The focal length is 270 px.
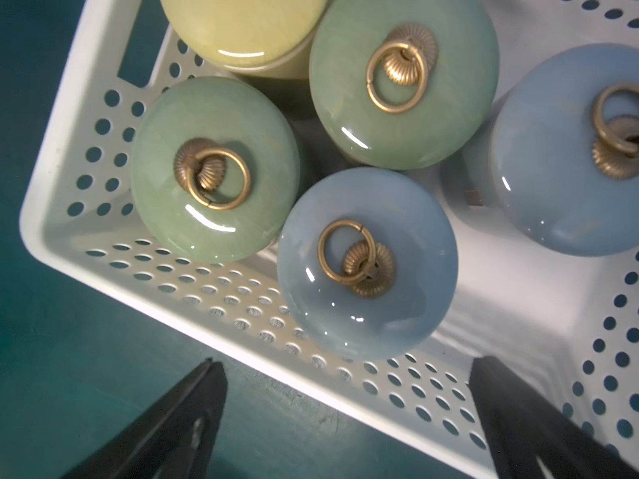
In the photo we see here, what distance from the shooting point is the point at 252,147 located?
0.114 metres

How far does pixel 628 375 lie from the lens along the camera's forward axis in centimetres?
14.6

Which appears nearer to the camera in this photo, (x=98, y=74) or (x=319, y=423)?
(x=98, y=74)

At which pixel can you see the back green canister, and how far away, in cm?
(401,83), 10.1 cm

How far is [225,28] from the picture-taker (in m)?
0.114

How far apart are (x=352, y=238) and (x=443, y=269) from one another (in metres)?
0.040

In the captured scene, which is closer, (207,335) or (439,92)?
(439,92)

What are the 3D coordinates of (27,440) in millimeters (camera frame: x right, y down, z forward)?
(-255, 165, 268)

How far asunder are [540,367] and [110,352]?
345 mm

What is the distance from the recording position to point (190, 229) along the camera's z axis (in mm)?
123

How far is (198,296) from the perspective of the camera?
149mm

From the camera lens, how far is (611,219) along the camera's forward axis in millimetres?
96

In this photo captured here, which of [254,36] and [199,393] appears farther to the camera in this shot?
[254,36]

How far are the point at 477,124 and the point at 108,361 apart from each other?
1.034ft

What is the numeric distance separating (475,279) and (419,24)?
0.161m

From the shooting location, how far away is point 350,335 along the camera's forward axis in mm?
113

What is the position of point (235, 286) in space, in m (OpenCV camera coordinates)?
(-0.049, 0.026, 0.167)

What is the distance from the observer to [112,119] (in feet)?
0.474
